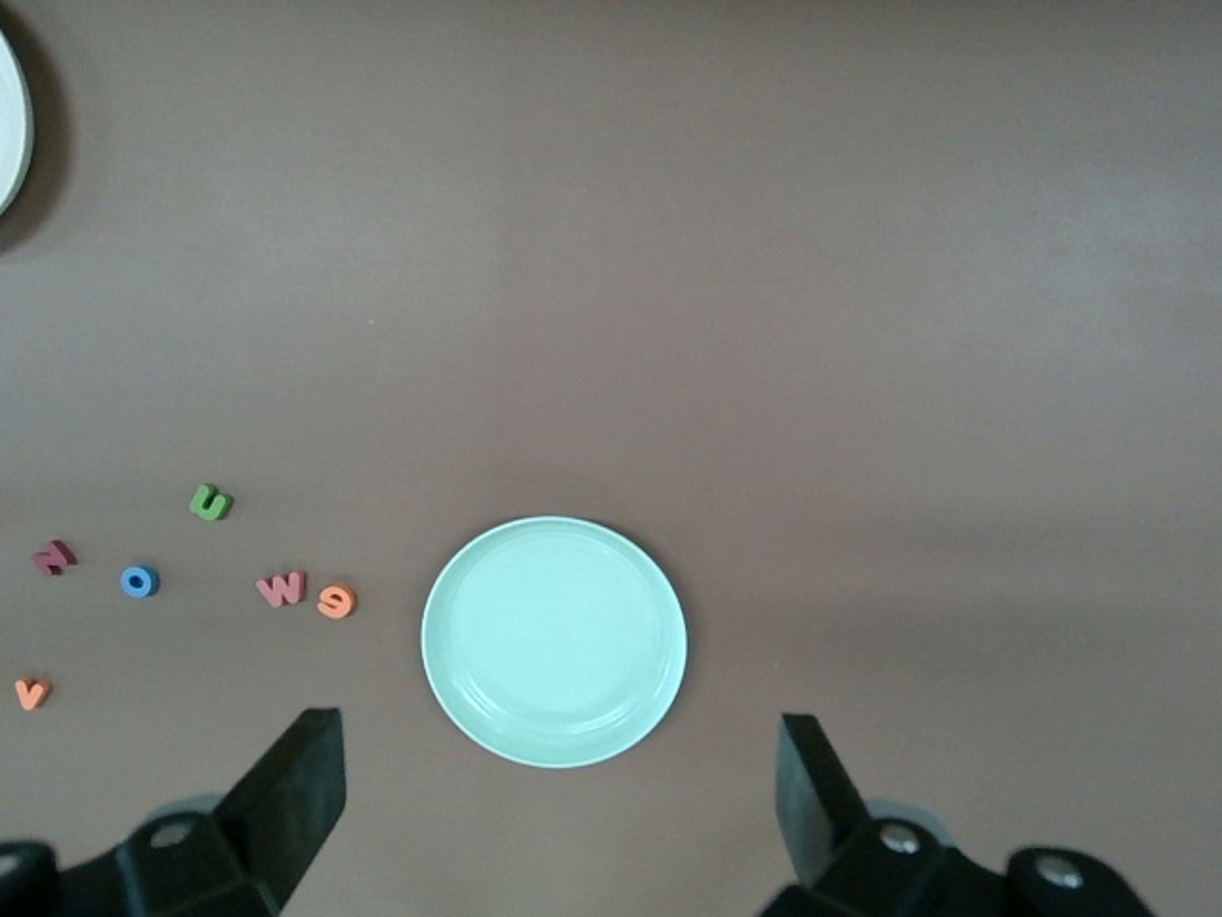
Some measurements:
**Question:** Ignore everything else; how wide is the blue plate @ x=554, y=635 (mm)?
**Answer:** 198mm

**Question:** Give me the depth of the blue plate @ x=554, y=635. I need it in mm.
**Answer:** Approximately 568mm.

